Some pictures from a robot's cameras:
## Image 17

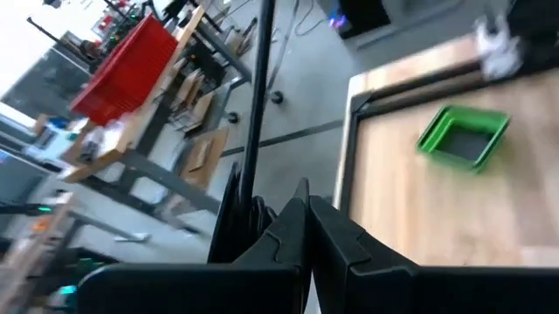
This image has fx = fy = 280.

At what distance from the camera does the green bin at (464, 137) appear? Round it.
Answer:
~54 cm
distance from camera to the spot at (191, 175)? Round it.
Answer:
~179 cm
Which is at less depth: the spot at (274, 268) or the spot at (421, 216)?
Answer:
the spot at (274, 268)
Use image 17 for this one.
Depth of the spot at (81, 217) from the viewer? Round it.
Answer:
~244 cm
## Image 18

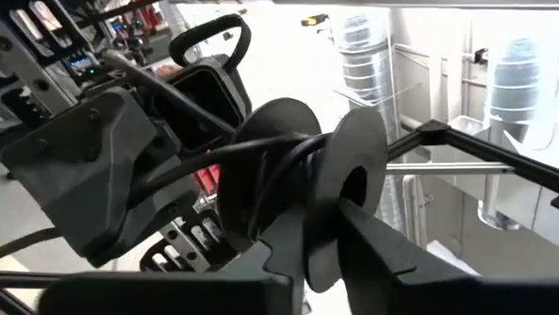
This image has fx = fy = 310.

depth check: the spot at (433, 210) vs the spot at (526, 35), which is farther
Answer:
the spot at (433, 210)
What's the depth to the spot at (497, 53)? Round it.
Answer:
~133 cm
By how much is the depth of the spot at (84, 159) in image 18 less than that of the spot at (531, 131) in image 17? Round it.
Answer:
35 cm
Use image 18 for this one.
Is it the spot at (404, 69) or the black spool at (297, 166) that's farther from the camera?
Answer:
the spot at (404, 69)
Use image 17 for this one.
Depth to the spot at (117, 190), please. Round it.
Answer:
~178 cm
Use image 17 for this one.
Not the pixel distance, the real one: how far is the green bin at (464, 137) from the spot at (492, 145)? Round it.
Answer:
~6 cm
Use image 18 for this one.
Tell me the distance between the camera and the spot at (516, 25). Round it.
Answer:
~122 cm
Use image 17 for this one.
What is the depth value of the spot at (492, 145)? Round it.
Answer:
~48 cm
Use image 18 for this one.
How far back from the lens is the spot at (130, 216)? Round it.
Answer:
~14 cm
